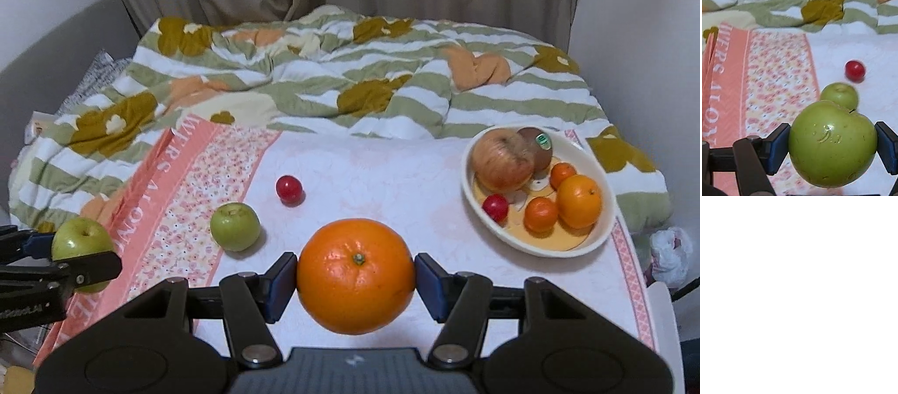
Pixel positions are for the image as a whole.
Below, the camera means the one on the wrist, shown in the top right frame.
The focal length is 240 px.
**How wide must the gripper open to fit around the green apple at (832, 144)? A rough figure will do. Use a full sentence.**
The real-world width of the green apple at (832, 144) is close to 48 millimetres.

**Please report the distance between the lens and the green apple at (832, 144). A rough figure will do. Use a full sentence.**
The distance from the camera to the green apple at (832, 144) is 118 millimetres.

